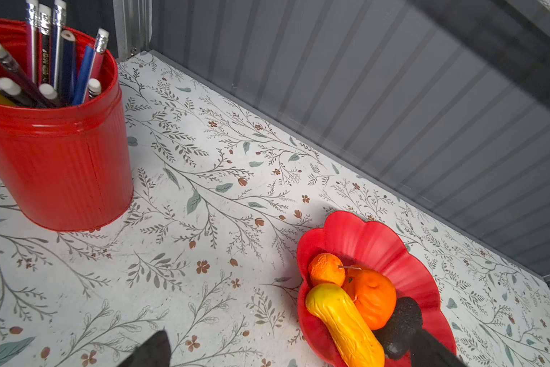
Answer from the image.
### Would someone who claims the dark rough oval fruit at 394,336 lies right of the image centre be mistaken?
No.

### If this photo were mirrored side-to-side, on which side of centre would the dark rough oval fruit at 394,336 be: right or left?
Left.

